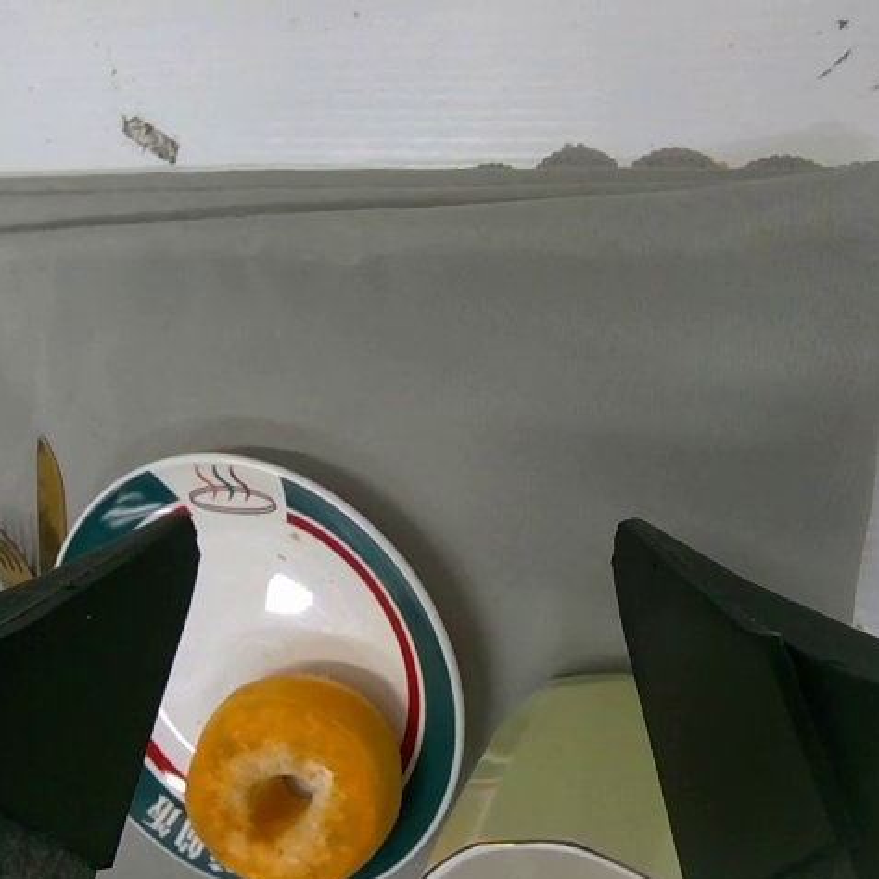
does the gripper need to shift left to line up with the plate at x=305, y=588
True or false?
Answer: true
How far is the orange bread displaced sideways from the gripper fingers?
Answer: 4.6 cm left
Distance of the orange bread from the lens?
Answer: 27.9 cm
How far does the arm still need to advance before the fingertips are even with the plate at x=305, y=588?
Answer: 6.8 cm
